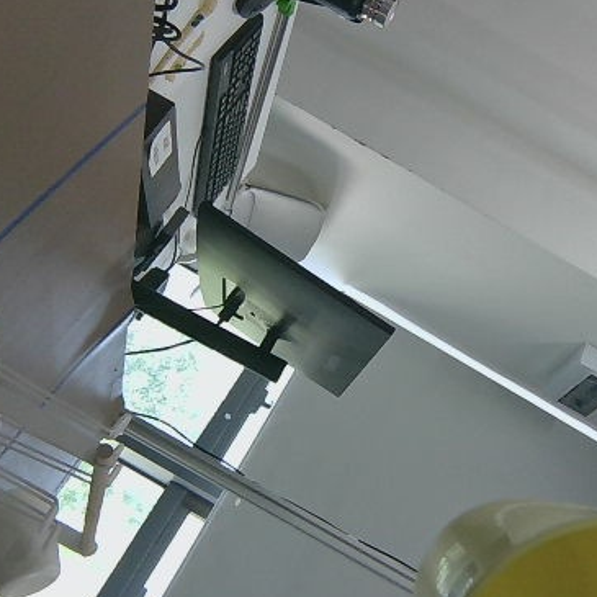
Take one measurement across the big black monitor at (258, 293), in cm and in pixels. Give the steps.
Real span ≈ 31.6 cm
Edge pixels: (197, 252), (365, 365)
Span in the image = √((365 − 197)² + (365 − 252)²) = 202 px
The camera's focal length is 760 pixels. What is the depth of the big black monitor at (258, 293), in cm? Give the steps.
Distance = focal length × real span / span in the image = 760 × 31.6 / 202 = 118.9 cm
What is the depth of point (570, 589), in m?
0.21
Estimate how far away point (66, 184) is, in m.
0.70
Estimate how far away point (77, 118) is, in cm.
65.0
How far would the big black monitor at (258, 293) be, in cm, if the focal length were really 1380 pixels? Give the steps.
Distance = focal length × real span / span in the image = 1380 × 31.6 / 202 = 215.9 cm
